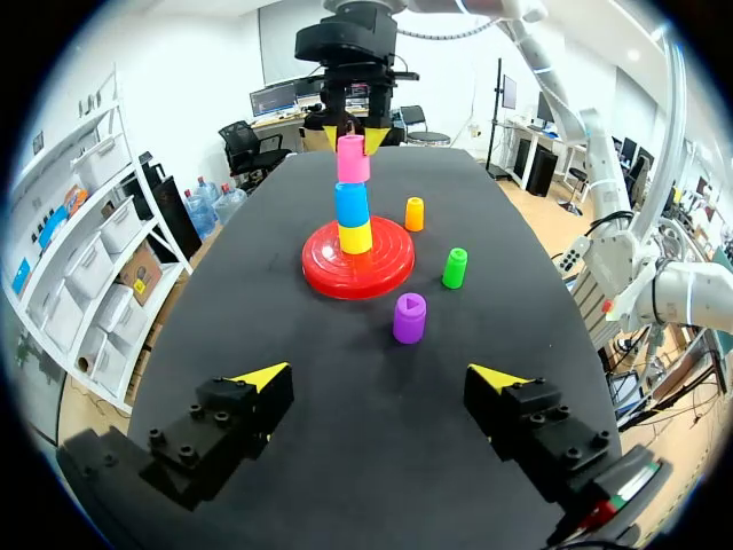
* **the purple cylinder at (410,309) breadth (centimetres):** 3.2
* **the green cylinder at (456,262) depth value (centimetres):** 29.4
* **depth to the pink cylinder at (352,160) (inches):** 10.0
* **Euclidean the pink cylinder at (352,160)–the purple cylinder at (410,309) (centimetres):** 17.9
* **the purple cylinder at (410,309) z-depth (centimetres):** 24.0
